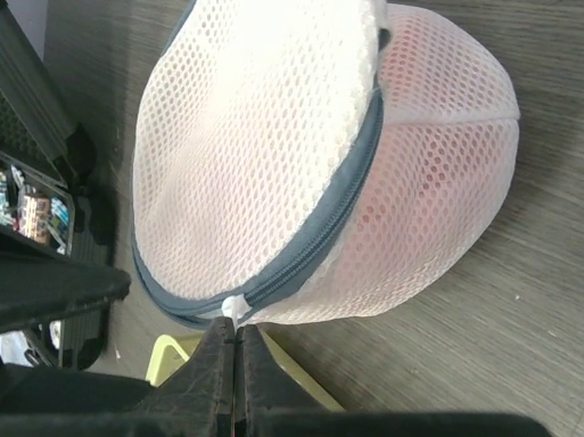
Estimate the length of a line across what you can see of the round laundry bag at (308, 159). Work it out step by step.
Physical size ≈ 16.5 cm
Edges: (133, 159), (515, 159)
Apparent size = 515 − 133 = 382 px
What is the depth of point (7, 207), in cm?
63.5
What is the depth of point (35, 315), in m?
0.145
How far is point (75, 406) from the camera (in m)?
0.178
